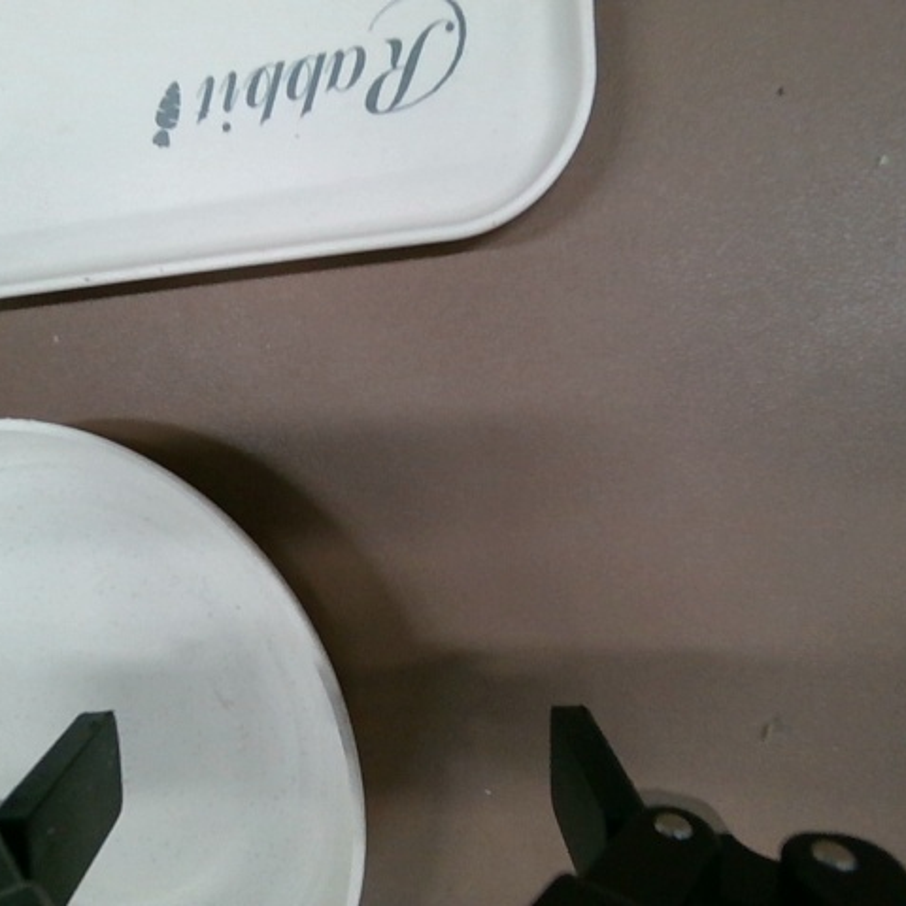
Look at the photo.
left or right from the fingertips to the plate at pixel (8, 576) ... Left.
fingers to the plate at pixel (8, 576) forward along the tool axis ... 5.9 centimetres.
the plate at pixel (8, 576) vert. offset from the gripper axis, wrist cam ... 1.7 centimetres up.
